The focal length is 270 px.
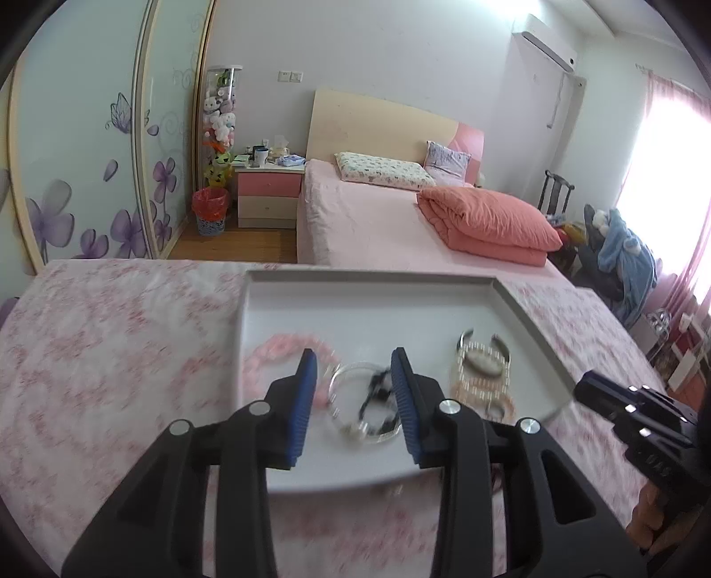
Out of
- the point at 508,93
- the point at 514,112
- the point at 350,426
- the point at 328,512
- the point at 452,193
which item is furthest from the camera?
the point at 514,112

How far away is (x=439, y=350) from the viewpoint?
0.269 metres

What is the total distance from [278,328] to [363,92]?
81.65 inches

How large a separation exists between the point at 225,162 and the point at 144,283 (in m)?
1.713

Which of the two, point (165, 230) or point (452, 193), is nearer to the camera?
point (452, 193)

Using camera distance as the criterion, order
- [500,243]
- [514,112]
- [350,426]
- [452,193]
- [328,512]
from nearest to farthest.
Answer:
[328,512], [350,426], [500,243], [452,193], [514,112]

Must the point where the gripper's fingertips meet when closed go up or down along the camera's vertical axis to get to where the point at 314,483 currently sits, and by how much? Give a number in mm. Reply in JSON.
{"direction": "down", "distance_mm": 95}

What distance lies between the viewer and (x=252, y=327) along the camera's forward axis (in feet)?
0.801

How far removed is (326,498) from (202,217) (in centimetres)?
184.3

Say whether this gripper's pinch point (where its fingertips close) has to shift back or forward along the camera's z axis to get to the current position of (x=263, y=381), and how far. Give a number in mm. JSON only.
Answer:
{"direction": "forward", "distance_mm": 73}

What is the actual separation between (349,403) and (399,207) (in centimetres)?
136.9

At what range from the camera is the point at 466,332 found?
284 millimetres

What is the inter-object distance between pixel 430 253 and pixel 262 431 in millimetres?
1106

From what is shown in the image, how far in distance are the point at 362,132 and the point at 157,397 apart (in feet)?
6.832

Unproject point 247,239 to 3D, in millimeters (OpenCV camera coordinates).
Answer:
(-721, -339, 1724)

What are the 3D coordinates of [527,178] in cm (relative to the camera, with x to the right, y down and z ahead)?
(188.5, -121.1, 236.1)

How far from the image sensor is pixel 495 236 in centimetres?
109.2

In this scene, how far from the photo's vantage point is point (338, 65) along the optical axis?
1.489 meters

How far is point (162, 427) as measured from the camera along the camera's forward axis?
5.87 inches

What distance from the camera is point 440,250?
1144mm

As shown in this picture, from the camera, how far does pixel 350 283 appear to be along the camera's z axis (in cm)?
29.9

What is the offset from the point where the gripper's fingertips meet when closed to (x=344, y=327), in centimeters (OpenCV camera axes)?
(-1.0, 0.2, 13.9)

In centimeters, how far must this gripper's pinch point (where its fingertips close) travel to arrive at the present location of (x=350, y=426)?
8.5

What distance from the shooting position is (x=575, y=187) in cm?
197.7

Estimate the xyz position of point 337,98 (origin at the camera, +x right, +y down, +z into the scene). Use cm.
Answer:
(-12.1, -138.3, 161.8)

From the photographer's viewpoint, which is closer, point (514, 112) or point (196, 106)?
point (196, 106)

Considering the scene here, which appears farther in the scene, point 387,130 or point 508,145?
point 508,145
